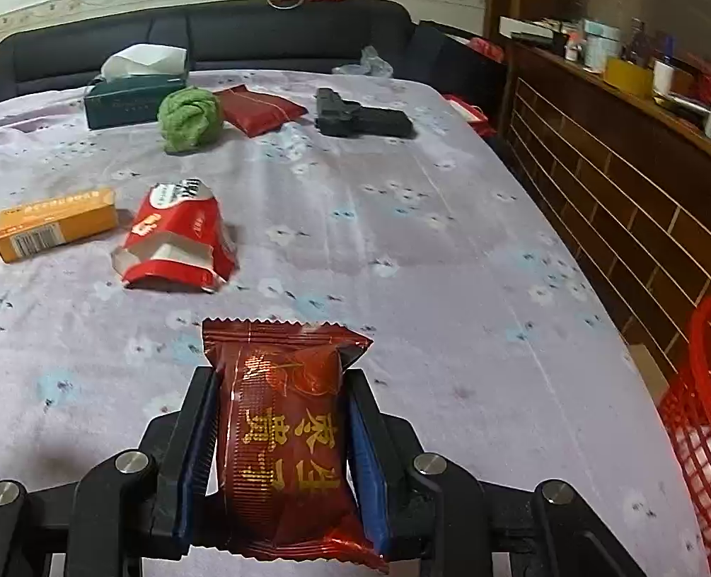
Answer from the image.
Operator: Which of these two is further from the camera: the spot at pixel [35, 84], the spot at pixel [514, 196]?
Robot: It would be the spot at pixel [35, 84].
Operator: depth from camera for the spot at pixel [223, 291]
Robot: Its depth is about 26.2 cm.
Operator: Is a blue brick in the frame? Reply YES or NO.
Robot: NO
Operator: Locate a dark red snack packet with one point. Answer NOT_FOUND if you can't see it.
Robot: [284, 429]
